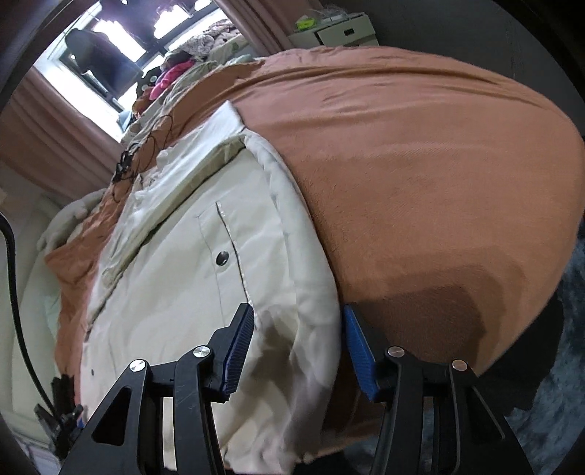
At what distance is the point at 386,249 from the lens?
13.4cm

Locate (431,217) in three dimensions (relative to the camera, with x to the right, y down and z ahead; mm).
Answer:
(89, -22, 127)

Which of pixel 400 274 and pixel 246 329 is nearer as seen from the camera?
pixel 246 329

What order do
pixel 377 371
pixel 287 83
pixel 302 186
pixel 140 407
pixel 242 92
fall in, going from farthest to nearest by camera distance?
pixel 242 92
pixel 287 83
pixel 302 186
pixel 377 371
pixel 140 407

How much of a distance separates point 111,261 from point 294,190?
1.587 feet

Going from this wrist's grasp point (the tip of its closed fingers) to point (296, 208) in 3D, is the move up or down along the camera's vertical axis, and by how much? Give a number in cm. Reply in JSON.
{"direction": "up", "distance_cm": 6.5}

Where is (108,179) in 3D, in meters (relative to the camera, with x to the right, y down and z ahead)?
(-1.391, -0.531, 1.183)

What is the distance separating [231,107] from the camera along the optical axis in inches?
14.94

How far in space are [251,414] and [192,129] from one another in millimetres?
700

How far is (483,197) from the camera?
112 mm

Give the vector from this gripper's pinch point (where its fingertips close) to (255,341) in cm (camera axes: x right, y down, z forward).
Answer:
(-2.6, 1.8, -0.1)

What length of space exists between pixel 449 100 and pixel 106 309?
2.162ft

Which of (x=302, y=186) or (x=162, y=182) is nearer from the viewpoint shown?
(x=302, y=186)

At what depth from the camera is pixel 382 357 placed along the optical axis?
0.239 feet

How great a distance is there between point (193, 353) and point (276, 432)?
6.9cm

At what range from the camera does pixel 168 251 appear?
23.5 cm

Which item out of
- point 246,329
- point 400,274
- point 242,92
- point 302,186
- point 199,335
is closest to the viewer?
point 246,329

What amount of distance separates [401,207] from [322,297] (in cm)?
8.5

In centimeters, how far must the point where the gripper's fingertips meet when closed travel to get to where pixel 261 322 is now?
2.3

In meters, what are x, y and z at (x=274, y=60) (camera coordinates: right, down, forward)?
(-0.070, -0.638, 0.550)

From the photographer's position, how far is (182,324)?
0.563 ft

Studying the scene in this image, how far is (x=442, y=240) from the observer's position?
4.66 inches

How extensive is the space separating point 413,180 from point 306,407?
0.528ft

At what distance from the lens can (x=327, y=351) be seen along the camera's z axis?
99 mm

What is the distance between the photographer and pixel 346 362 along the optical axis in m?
0.108

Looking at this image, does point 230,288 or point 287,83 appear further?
point 287,83

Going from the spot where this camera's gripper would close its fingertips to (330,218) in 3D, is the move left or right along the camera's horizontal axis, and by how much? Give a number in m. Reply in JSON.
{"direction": "right", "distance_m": 0.024}
